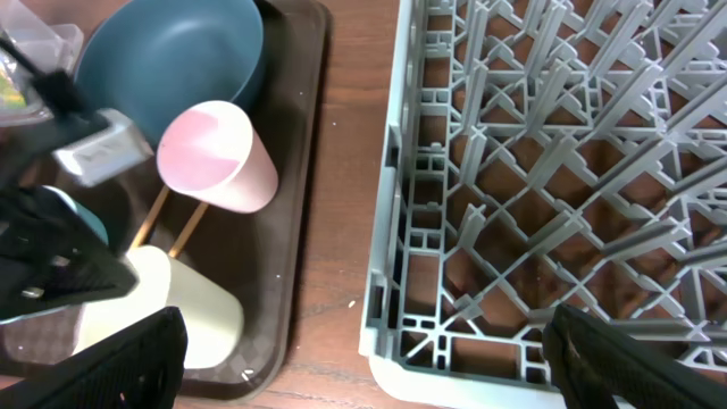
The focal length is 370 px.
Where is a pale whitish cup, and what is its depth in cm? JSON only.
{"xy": [216, 165], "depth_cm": 30.9}
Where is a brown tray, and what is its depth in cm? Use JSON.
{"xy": [241, 250], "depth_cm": 33.2}
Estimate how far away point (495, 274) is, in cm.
28.0
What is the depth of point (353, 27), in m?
0.395
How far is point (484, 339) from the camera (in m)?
0.267
